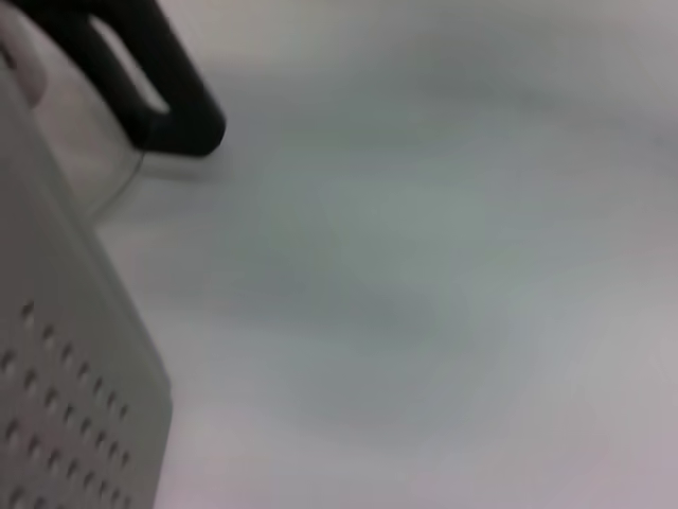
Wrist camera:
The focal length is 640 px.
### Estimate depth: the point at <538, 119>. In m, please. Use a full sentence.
The camera sees the point at <538, 119> at a depth of 0.304 metres.

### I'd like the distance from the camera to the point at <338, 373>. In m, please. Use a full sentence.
The distance from the camera to the point at <338, 373> is 0.241 metres.

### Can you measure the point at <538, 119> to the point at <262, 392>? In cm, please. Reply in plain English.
Straight-line distance, the point at <538, 119> to the point at <262, 392>: 18.0 centimetres.

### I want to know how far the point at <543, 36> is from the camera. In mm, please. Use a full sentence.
The range from the camera to the point at <543, 36> is 333 millimetres.

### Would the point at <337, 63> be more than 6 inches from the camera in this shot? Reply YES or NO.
YES.

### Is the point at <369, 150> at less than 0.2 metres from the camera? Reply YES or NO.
NO.

